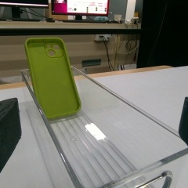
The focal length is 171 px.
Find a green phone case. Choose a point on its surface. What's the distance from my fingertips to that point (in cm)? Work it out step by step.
Where the fingertips would meet: pixel (95, 105), depth ≈ 11.4 cm
Green phone case: pixel (52, 77), depth ≈ 30.9 cm
Forward = object depth - fingertip depth = 30.9 - 11.4 = 19.5 cm
Right of the fingertips ≈ -6.1 cm
Down from the fingertips ≈ -3.8 cm
Total distance = √(forward² + right² + down²) = √(19.5² + (-6.1)² + (-3.8)²) = 20.8 cm
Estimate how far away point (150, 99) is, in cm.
37.9
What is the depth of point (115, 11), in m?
2.477
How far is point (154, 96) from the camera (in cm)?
39.7
